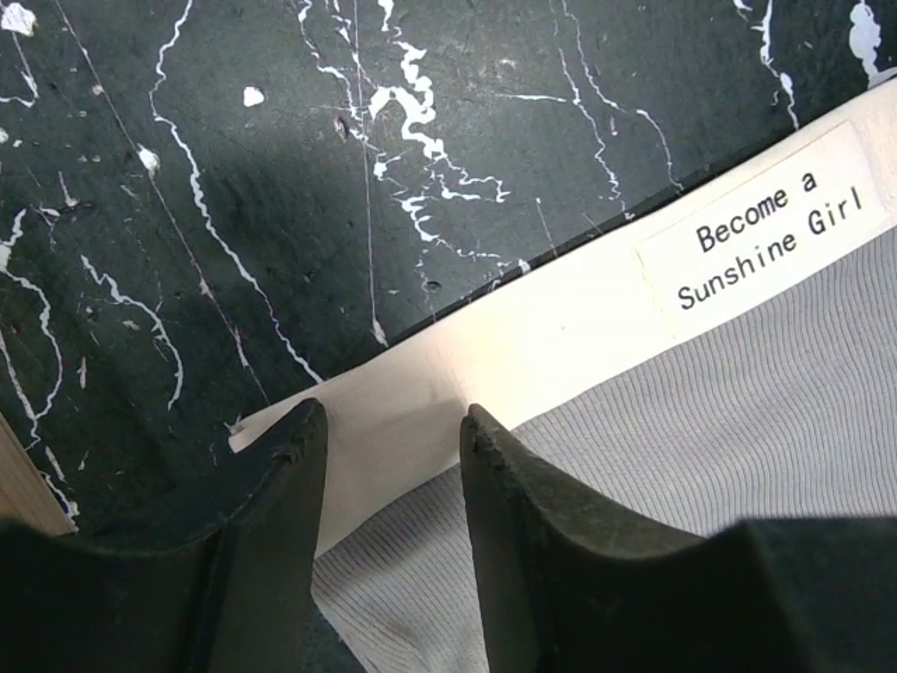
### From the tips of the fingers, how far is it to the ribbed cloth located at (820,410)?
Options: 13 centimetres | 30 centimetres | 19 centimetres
13 centimetres

